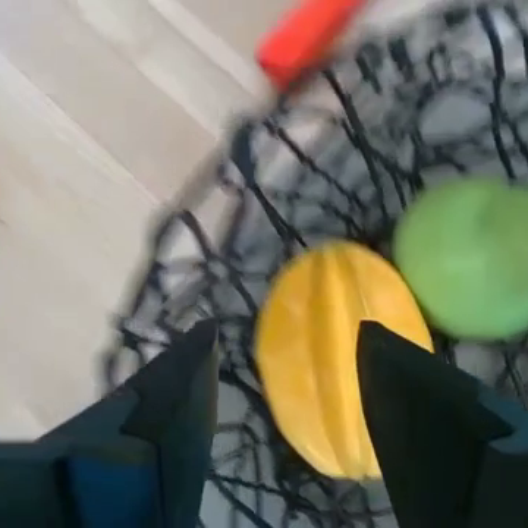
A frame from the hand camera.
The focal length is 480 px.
Question: Left or right: which way must the jaws travel to line up with the yellow fruit at (338,352)?
Answer: right

Question: How far should the end effector advance along its axis to be level with the yellow fruit at (338,352), in cm?
Answer: 6.1

Question: How far off is the green pear at (500,253) from the hand's fingertips, in cm?
Answer: 11.5

